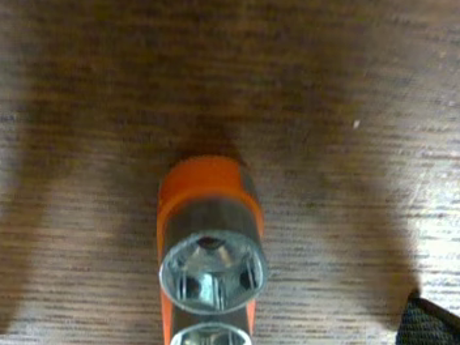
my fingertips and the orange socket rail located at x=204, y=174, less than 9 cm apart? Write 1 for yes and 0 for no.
1
